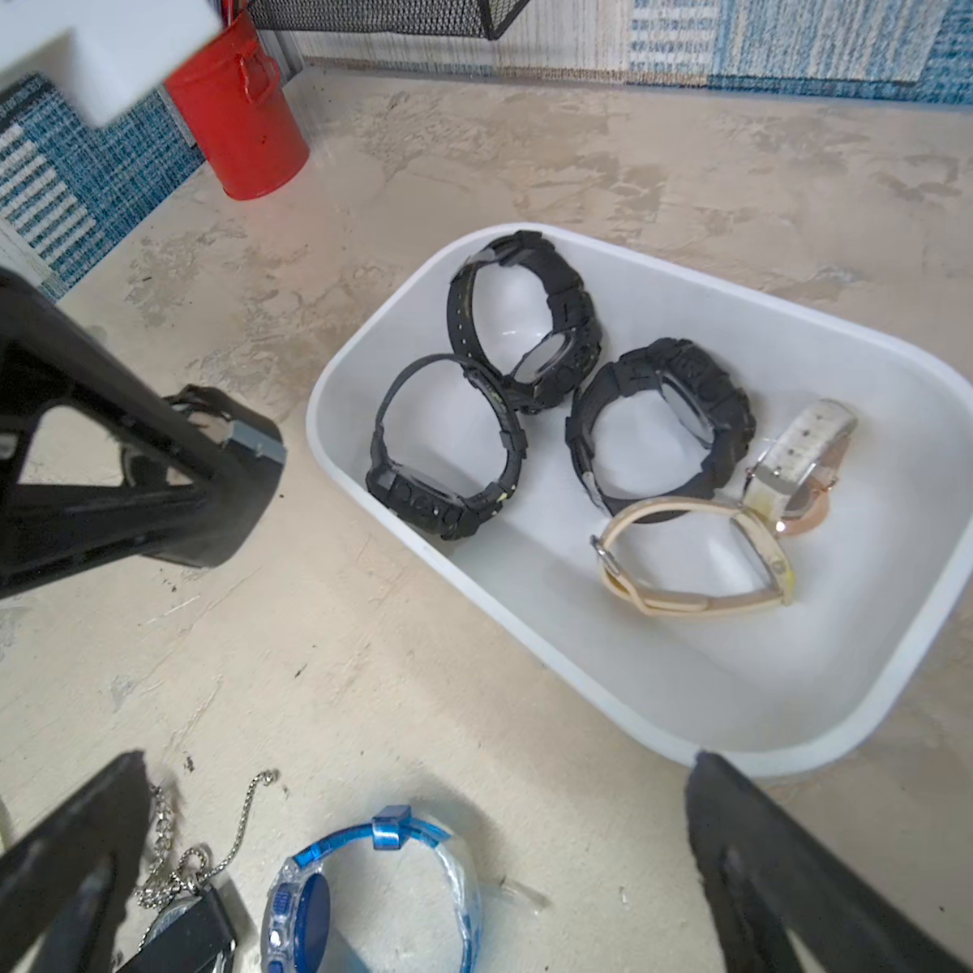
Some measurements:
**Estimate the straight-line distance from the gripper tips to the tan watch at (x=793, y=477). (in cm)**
17.9 centimetres

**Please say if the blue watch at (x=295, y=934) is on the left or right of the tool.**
left

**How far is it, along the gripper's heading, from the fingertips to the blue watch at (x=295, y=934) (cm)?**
4.4 centimetres

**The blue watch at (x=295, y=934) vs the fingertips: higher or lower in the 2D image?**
lower

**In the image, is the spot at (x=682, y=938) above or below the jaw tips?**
below

